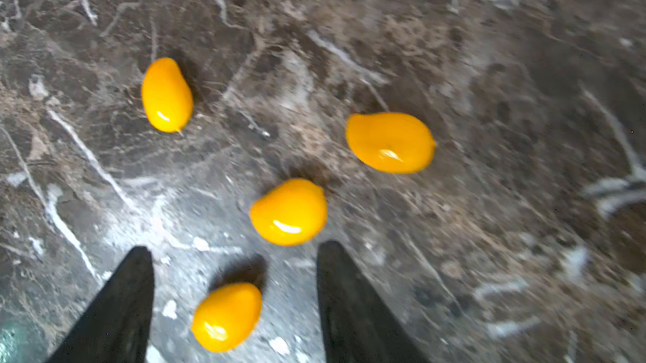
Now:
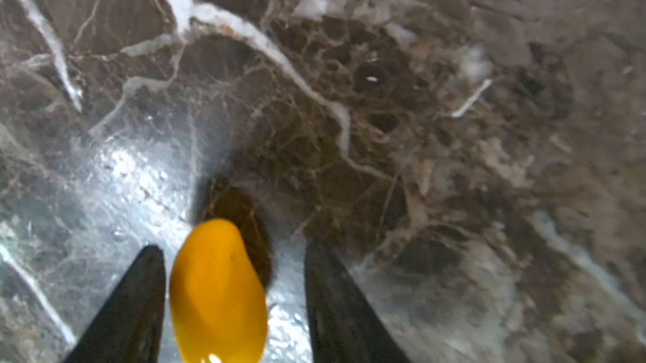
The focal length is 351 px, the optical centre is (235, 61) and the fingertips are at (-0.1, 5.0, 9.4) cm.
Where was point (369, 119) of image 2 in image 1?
[233, 2]
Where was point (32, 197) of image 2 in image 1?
[70, 78]
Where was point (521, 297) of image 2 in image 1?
[310, 73]
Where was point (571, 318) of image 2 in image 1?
[333, 78]
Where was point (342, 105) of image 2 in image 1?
out of view
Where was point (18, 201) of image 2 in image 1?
[61, 82]
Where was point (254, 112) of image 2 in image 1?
[182, 9]
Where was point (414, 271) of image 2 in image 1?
[262, 72]
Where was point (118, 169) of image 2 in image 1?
[116, 51]
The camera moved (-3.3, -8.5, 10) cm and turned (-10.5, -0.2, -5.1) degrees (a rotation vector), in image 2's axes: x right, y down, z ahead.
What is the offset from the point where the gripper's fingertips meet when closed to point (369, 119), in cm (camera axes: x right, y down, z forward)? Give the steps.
Same point in image 1: (233, 2)
Lens distortion: small
Corrected for the turn = (233, 2) rotated by (10.5, 0.2, 5.1) degrees = (243, -67)
Shift in y = -67 - 119 = -186 px
Pixels from centre = -67 - 61 = -128 px
Depth = (focal length * move down - pixels from centre * move ahead) / shift = (351 * (-8.5) - (-128) * 10) / (-186) = (-2983.5 - (-1280)) / (-186) = -1703.5 / (-186) = 9.2 cm
Right of the camera = (x - centre x) * depth / focal length = (369 - 235) * 9.2 / 351 = 3.5 cm
Down from the camera = (y - centre y) * depth / focal length = (119 - 61) * 9.2 / 351 = 1.5 cm
From the fingertips = (right, down, depth) - fingertips = (3.5, 1.5, 9.2) - (-0.1, 5.0, 9.4) = (3.6, -3.5, -0.2) cm
Between the fingers? no
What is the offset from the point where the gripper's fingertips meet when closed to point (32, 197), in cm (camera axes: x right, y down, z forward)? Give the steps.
Same point in image 1: (70, 78)
Lens distortion: small
Corrected for the turn = (70, 78) rotated by (10.5, 0.2, 5.1) degrees = (72, -1)
Shift in y = -1 - 197 = -198 px
Pixels from centre = -1 - 61 = -62 px
Depth = (focal length * move down - pixels from centre * move ahead) / shift = (351 * (-8.5) - (-62) * 10) / (-198) = (-2983.5 - (-620)) / (-198) = -2363.5 / (-198) = 11.9 cm
Right of the camera: about -6.9 cm
Down from the camera: about 4.3 cm
From the fingertips = (right, down, depth) - fingertips = (-6.9, 4.3, 11.9) - (-0.1, 5.0, 9.4) = (-6.8, -0.7, 2.5) cm
Between the fingers? no
